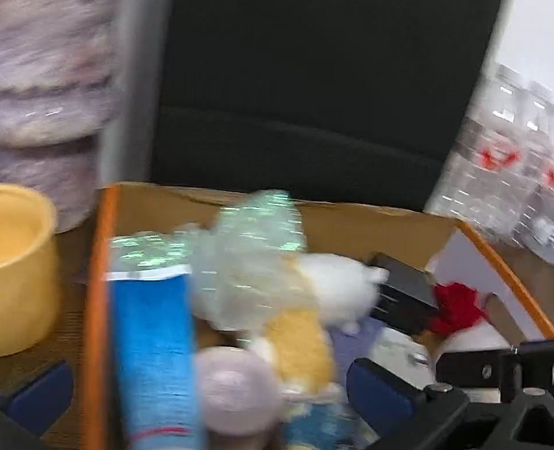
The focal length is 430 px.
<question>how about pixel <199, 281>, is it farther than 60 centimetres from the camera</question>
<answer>Nope.</answer>
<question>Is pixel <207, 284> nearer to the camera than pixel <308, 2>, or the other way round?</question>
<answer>pixel <207, 284></answer>
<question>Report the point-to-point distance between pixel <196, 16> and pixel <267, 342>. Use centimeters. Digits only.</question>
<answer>21.1</answer>
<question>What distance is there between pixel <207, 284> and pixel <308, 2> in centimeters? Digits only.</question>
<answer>19.9</answer>
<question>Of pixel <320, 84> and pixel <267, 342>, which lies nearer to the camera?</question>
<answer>pixel <267, 342></answer>
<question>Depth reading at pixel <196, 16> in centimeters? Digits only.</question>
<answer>26.1</answer>
